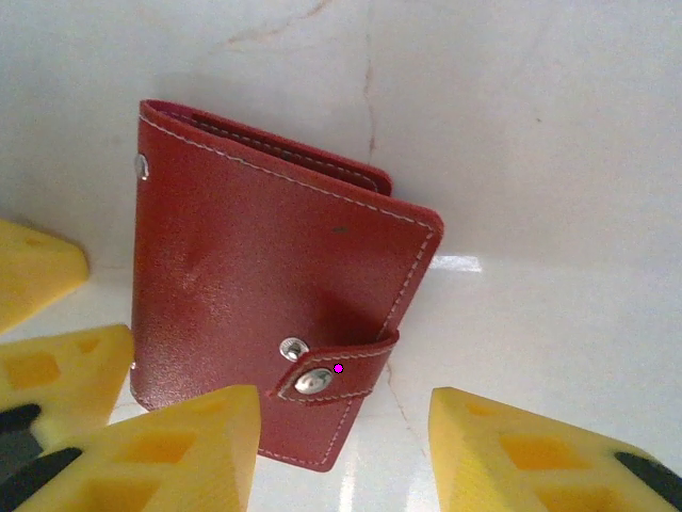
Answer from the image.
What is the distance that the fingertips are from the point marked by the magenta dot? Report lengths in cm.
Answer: about 1.7 cm
